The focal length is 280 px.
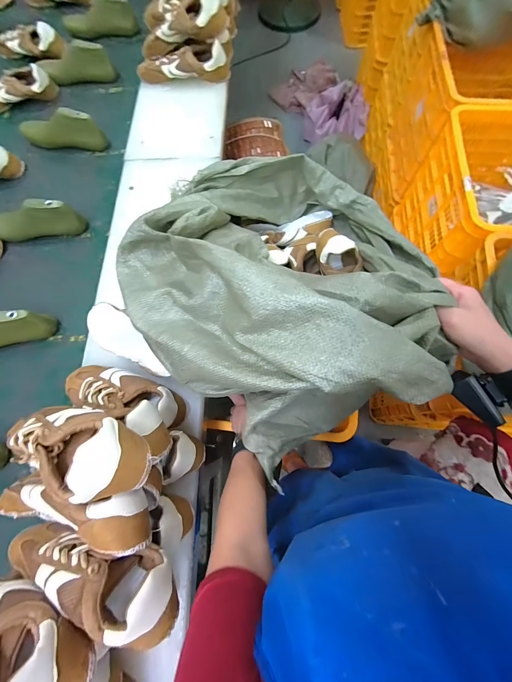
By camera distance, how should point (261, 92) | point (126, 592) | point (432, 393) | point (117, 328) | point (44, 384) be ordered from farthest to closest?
1. point (261, 92)
2. point (44, 384)
3. point (117, 328)
4. point (126, 592)
5. point (432, 393)

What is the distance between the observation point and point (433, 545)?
0.189m

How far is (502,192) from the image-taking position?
0.931m

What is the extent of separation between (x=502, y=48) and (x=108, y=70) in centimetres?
134.3

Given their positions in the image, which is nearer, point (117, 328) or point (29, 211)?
point (117, 328)

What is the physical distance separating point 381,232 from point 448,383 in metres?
0.404

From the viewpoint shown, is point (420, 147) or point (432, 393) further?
point (420, 147)

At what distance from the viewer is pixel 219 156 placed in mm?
715

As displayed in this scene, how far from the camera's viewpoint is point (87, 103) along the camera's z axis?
86.6cm

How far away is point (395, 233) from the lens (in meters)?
0.572

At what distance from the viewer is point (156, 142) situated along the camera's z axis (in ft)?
2.430

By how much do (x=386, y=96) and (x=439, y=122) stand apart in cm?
68.9

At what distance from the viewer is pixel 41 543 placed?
35.4cm

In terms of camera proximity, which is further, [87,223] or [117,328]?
[87,223]

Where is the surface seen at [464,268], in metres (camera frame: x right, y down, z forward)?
(0.539, -0.188, 0.732)

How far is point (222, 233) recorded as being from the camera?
0.481 metres

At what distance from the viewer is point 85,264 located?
2.233 feet

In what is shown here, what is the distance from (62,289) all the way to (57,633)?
24.29 inches

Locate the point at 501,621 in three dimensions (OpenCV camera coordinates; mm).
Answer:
(126, 144, 145)

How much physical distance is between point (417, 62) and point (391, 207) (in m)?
0.522

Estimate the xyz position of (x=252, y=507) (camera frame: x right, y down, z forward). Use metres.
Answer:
(-0.004, 0.213, 0.361)

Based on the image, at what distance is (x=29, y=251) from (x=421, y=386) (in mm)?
886

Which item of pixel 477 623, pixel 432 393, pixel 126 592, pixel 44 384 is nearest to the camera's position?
pixel 477 623
